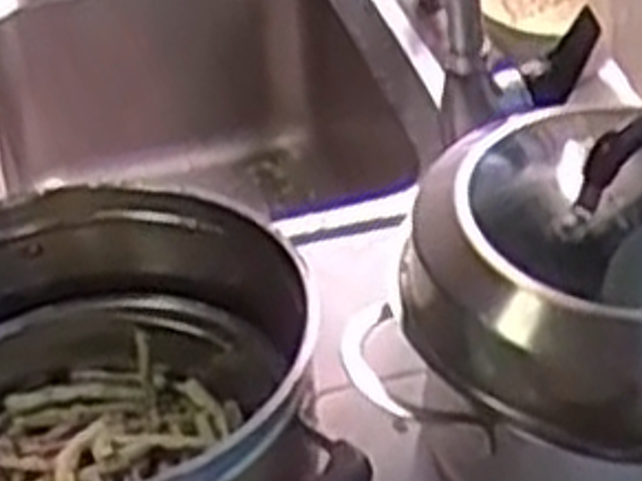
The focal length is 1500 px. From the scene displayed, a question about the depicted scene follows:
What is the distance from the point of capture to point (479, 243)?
0.746 meters

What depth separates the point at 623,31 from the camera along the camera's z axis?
1.018 metres

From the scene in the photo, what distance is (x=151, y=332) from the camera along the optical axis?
838 millimetres

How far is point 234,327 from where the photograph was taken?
2.771 ft

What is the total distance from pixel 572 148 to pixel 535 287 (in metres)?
0.112

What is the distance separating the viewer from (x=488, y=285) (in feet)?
2.494

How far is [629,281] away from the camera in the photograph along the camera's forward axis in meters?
0.819

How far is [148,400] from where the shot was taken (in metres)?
0.840

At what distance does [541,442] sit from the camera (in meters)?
0.728

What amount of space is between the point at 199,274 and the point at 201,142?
22.93 inches

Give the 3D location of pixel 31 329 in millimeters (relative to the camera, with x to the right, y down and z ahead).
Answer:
(-162, 50, 843)

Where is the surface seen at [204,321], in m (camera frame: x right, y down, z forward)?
(-0.066, 0.046, 0.852)

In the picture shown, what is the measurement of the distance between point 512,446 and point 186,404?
0.644 ft

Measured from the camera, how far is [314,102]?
4.565 feet

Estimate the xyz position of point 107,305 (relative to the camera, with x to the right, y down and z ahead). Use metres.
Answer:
(-0.121, 0.037, 0.850)
